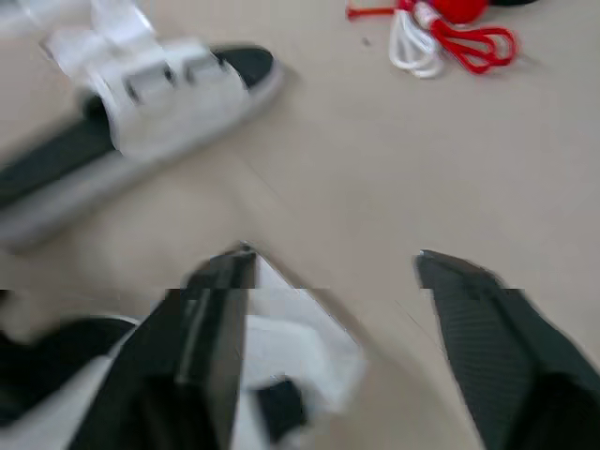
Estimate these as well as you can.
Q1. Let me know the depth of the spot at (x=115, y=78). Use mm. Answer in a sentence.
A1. The spot at (x=115, y=78) lies at roughly 262mm from the camera.

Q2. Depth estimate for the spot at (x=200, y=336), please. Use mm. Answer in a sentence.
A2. Seen from the camera, the spot at (x=200, y=336) lies at a depth of 63mm.

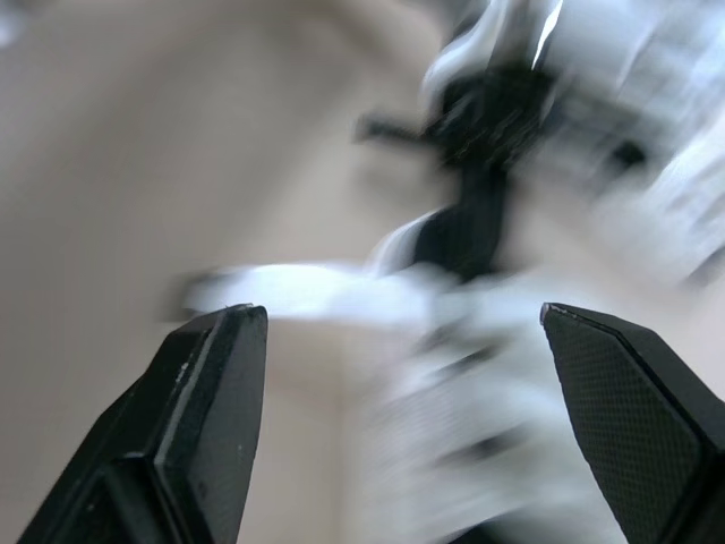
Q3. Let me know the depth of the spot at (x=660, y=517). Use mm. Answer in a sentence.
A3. The spot at (x=660, y=517) lies at roughly 63mm from the camera.

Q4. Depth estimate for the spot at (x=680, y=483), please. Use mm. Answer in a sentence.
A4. Seen from the camera, the spot at (x=680, y=483) lies at a depth of 61mm.

